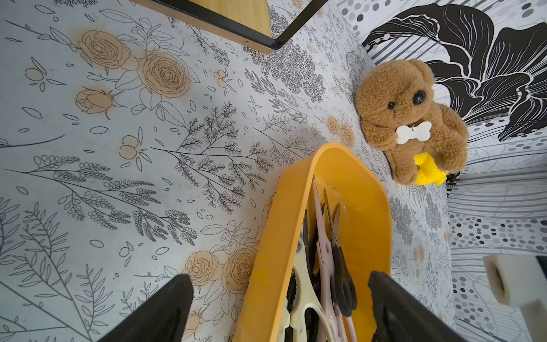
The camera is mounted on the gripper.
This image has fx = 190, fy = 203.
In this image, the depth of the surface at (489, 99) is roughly 48.9 cm.
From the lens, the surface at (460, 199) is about 73.4 cm away.
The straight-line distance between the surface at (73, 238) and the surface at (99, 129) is 6.9 cm.
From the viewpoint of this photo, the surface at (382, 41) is 44.3 cm away.
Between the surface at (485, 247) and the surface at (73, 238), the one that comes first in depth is the surface at (73, 238).
